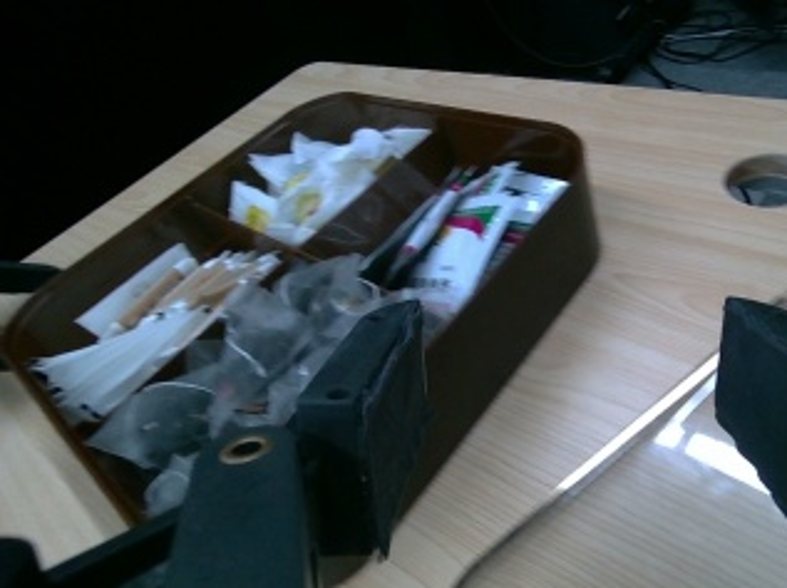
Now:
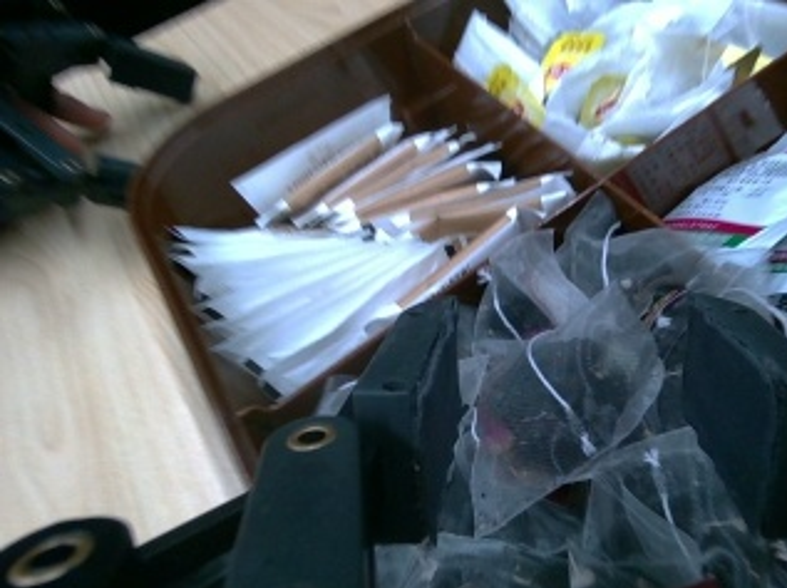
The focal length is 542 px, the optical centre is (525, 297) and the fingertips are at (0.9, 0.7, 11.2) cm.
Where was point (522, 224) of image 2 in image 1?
[249, 285]
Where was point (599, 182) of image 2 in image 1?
[295, 252]
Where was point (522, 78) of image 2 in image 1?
[264, 210]
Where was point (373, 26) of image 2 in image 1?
[165, 203]
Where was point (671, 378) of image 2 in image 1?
[318, 332]
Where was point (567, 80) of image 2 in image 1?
[281, 203]
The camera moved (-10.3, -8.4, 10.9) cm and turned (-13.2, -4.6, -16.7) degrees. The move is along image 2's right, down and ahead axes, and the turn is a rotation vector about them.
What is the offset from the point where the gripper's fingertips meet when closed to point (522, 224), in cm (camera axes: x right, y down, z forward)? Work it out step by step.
Same point in image 1: (249, 285)
Lens distortion: small
Without the rotation = (249, 285) rotated by (13.2, 4.6, 16.7) degrees = (323, 87)
Shift in x = 323 − 522 = -199 px
Pixels from centre = 323 − 525 = -202 px
Depth = (focal length × move right − pixels from centre × move ahead) / shift = (542 × (-10.3) − (-202) × 10.9) / (-199) = (-5582.6 − (-2201.8)) / (-199) = -3380.8 / (-199) = 17.0 cm
Right of the camera = (x − centre x) × depth / focal length = (522 − 525) × 17.0 / 542 = -0.1 cm
Down from the camera = (y − centre y) × depth / focal length = (224 − 297) × 17.0 / 542 = -2.3 cm
Offset = (right, down, depth) − fingertips = (-0.1, -2.3, 17.0) − (0.9, 0.7, 11.2) = (-1.0, -3.0, 5.8) cm
If I closed now, would that point be between the fingertips? no
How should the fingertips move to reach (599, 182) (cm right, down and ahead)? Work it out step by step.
Same point in image 1: (295, 252)
Lens distortion: small
Without the rotation = (295, 252) rotated by (13.2, 4.6, 16.7) degrees = (374, 65)
Shift in x = 374 − 599 = -225 px
Pixels from centre = 374 − 525 = -151 px
Depth = (focal length × move right − pixels from centre × move ahead) / shift = (542 × (-10.3) − (-151) × 10.9) / (-225) = (-5582.6 − (-1645.9)) / (-225) = -3936.7 / (-225) = 17.5 cm
Right of the camera = (x − centre x) × depth / focal length = (599 − 525) × 17.5 / 542 = 2.4 cm
Down from the camera = (y − centre y) × depth / focal length = (182 − 297) × 17.5 / 542 = -3.7 cm
Offset = (right, down, depth) − fingertips = (2.4, -3.7, 17.5) − (0.9, 0.7, 11.2) = (1.5, -4.4, 6.3) cm
If I closed now, would that point be between the fingertips? no
